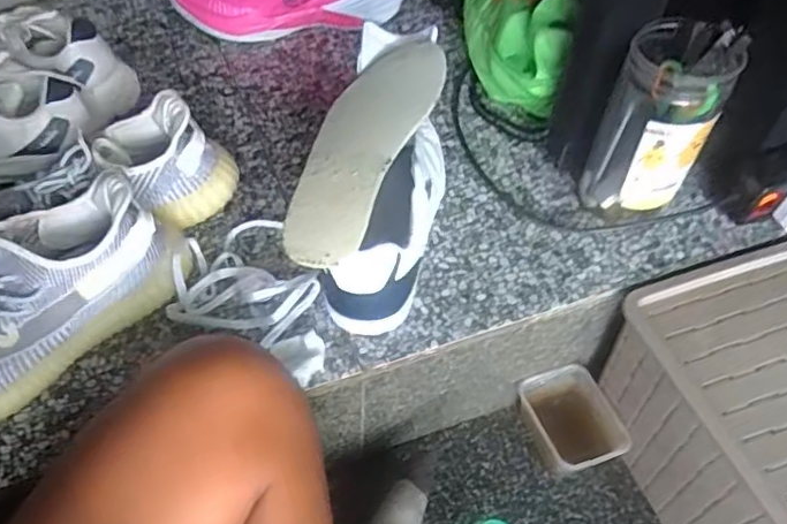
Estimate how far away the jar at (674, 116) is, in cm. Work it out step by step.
Opposite edges: (697, 21), (621, 215)
Real span ~ 18.9 cm
Apparent span = sqrt((697 - 621)**2 + (215 - 21)**2) = 208 px
Focal length ~ 670 px
Distance = focal length * real span / apparent span = 670 * 18.9 / 208 = 60.9 cm
